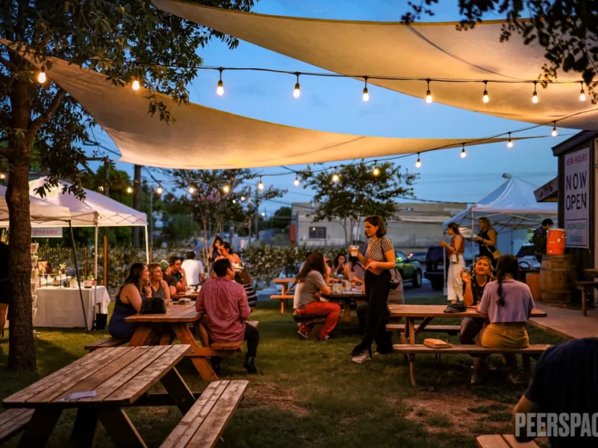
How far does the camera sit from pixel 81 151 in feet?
24.0

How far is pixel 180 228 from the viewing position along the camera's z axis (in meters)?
50.3

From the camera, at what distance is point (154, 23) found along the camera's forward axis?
232 inches

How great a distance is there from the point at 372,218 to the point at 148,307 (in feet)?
8.75

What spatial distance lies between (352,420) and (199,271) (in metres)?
7.18

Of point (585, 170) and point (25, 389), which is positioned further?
point (585, 170)

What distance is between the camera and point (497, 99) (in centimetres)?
626

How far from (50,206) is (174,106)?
12.9 feet

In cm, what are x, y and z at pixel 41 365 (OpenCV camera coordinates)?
(-290, 159, 676)

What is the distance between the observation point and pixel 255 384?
590 cm

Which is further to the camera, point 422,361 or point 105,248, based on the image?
point 105,248

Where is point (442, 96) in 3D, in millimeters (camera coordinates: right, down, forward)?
(1501, -1336, 6383)

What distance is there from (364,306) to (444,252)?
7.15 m

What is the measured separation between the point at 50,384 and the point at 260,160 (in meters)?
5.69

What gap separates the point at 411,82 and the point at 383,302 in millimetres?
2493

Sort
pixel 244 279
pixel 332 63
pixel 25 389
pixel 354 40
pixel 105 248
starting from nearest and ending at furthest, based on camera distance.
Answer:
pixel 25 389
pixel 354 40
pixel 332 63
pixel 244 279
pixel 105 248

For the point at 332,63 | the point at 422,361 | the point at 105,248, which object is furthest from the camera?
the point at 105,248

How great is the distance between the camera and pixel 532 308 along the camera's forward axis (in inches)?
220

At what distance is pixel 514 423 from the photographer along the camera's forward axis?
232 centimetres

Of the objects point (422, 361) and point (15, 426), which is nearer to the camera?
point (15, 426)

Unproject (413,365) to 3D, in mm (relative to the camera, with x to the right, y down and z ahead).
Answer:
(1099, 1351, 5818)

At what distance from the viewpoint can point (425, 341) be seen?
19.2 ft

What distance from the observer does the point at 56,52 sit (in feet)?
17.0
